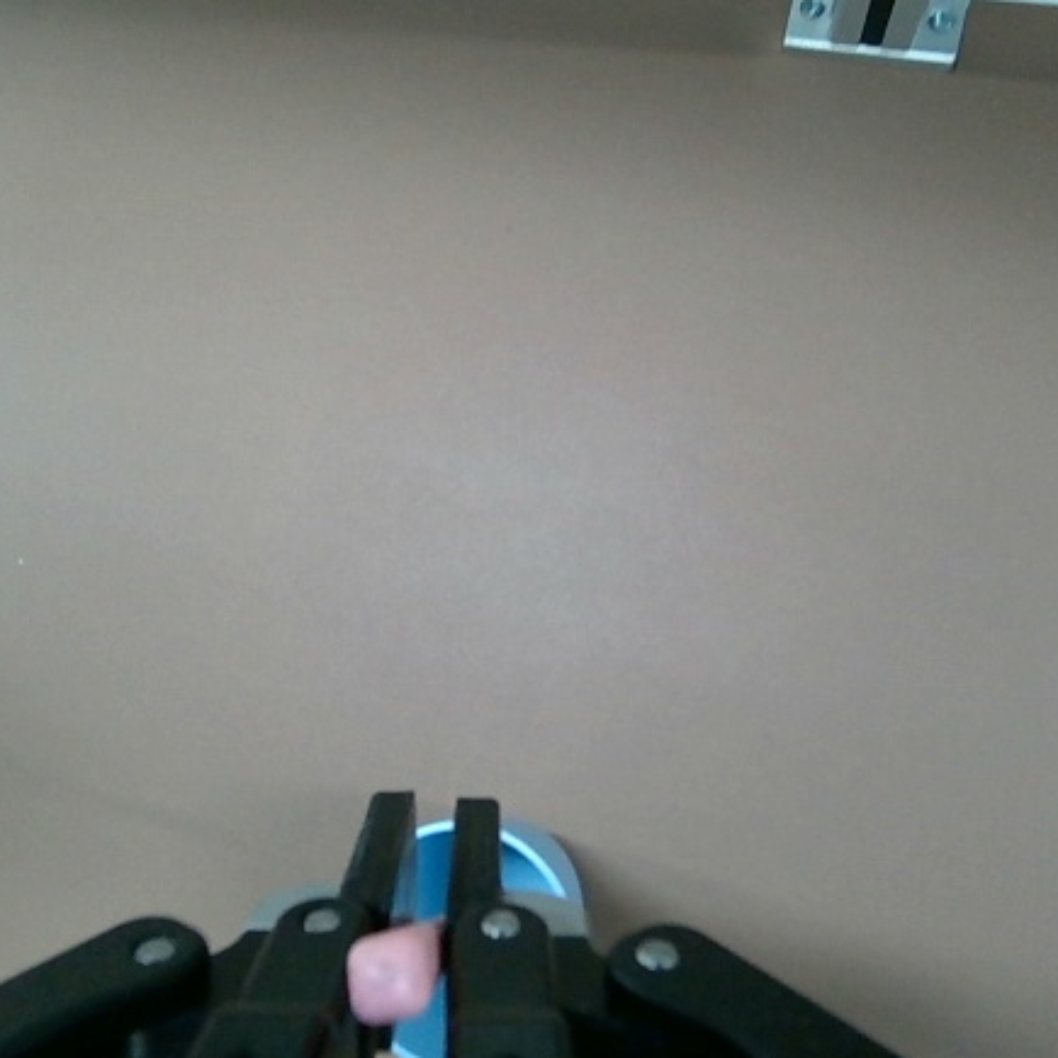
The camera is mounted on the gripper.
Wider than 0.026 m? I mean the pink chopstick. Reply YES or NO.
NO
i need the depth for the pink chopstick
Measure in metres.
0.109 m
